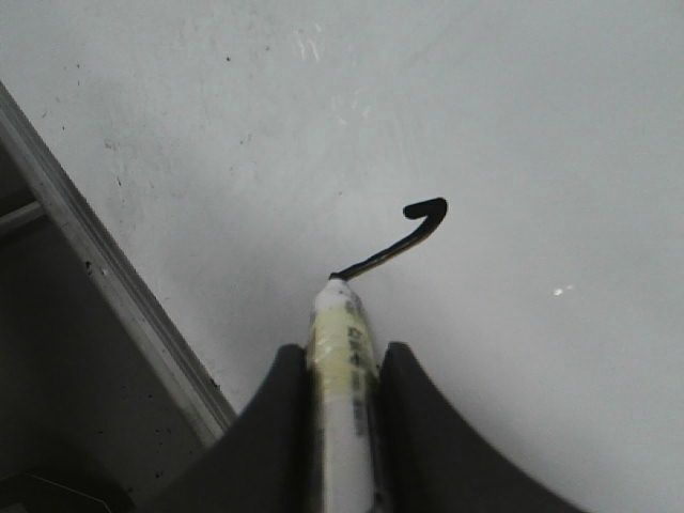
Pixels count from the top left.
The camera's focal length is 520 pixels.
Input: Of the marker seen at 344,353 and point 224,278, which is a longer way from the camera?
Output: Point 224,278
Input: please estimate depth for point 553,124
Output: About 14.9 centimetres
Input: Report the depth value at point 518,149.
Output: About 15.3 centimetres
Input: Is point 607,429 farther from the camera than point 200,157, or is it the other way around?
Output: Point 200,157
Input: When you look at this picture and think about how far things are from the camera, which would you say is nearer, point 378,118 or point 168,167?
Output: Point 378,118
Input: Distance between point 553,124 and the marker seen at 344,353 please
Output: About 8.9 centimetres
